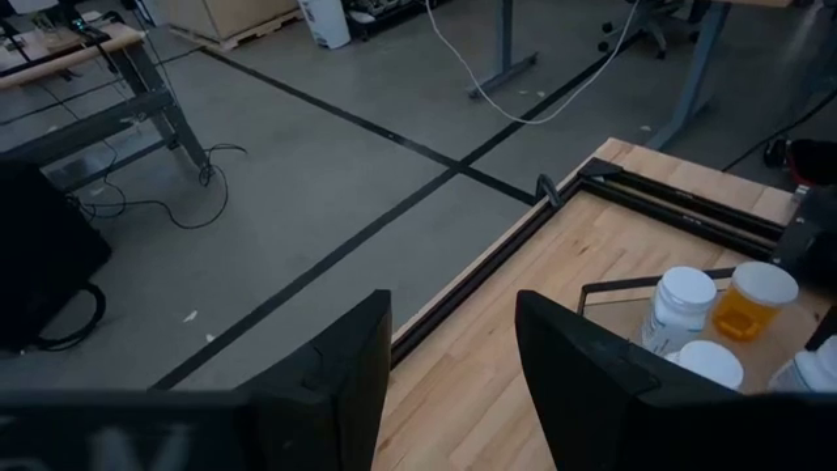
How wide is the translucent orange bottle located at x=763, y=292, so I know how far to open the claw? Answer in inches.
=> approximately 1.8 in
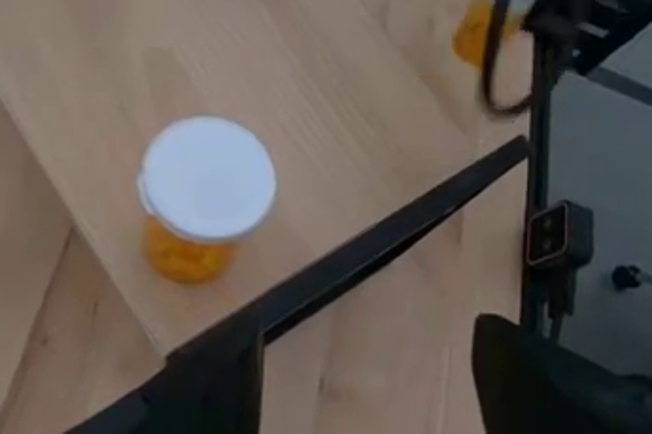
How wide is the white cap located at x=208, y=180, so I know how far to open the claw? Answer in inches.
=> approximately 1.8 in
